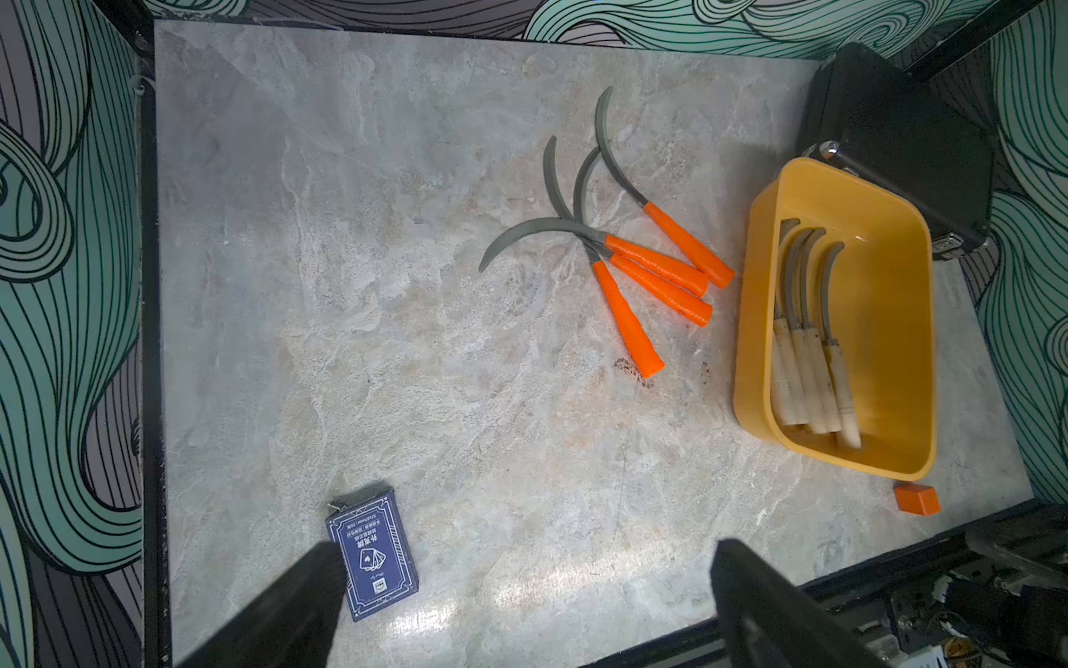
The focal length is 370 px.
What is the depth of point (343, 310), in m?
0.40
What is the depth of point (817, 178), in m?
0.50
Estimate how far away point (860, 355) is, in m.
0.53
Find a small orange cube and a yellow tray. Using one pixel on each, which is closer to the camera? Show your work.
Small orange cube: at (918, 497), depth ~ 49.1 cm
Yellow tray: at (880, 279), depth ~ 54.2 cm
Comparison: 49.1 < 54.2
Closer to the camera: small orange cube
